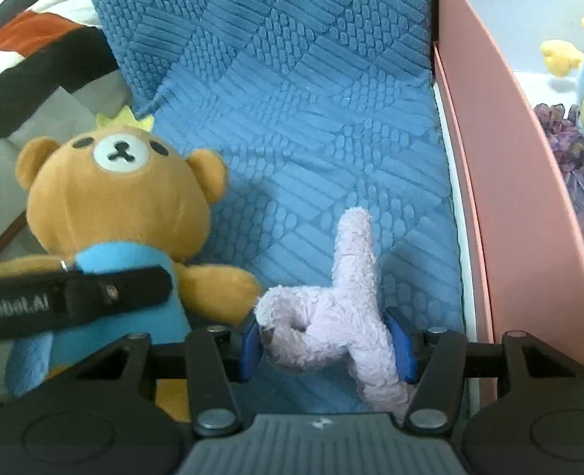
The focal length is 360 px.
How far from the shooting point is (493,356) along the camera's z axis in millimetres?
82

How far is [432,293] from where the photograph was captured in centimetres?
21.1

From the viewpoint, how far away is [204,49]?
32.7cm

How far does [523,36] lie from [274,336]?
1.116 ft

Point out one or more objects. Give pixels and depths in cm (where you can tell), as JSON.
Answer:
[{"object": "pink box", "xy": [508, 180]}, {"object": "small pale purple plush toy", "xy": [342, 292], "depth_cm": 13.4}, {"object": "bear", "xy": [118, 189]}, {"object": "striped blanket", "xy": [1, 48]}]

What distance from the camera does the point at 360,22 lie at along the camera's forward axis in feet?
0.902

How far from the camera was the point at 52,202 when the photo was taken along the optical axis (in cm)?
16.9

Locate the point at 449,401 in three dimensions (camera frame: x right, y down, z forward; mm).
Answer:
(31, 33, 62)

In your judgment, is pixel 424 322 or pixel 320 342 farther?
pixel 424 322

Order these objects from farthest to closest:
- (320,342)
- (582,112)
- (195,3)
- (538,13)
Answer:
(195,3)
(538,13)
(582,112)
(320,342)

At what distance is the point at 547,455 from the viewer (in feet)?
0.130

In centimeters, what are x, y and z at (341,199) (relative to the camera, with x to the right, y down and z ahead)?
(3.6, -2.8, 26.3)

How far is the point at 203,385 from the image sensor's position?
0.234ft

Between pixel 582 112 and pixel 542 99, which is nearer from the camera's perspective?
pixel 582 112

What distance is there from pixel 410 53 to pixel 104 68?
343 mm

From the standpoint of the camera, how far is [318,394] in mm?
182

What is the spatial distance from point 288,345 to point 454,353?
5.9 cm

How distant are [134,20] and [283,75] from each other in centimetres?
18.0
